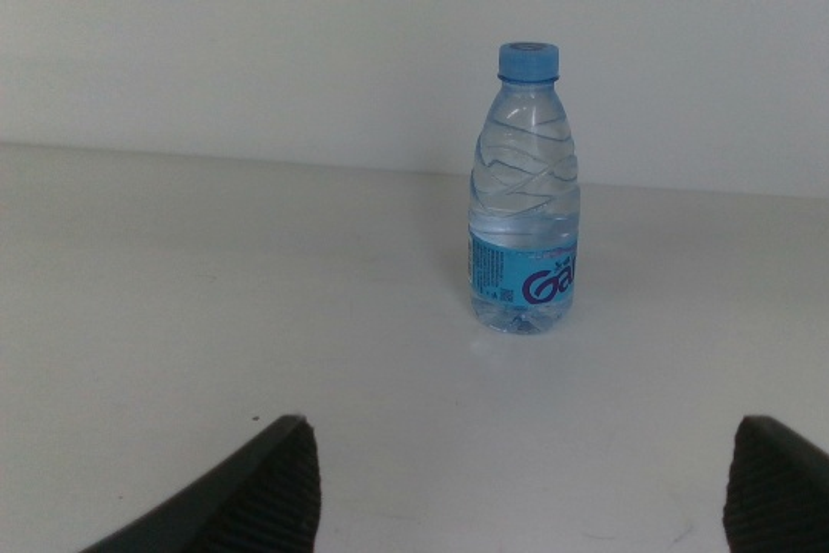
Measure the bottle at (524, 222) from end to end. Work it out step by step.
Real span ≈ 16.7 cm
Endpoints: (524, 43), (524, 334)
Apparent span = 334 - 43 = 291 px
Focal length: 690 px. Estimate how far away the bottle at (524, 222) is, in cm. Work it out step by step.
Depth = focal length × real span / apparent span = 690 × 16.7 / 291 = 39.6 cm
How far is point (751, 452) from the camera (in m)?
0.11
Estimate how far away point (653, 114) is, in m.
0.60
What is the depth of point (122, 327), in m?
0.42
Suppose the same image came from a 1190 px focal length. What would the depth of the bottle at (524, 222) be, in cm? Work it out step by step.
Depth = focal length × real span / apparent span = 1190 × 16.7 / 291 = 68.3 cm
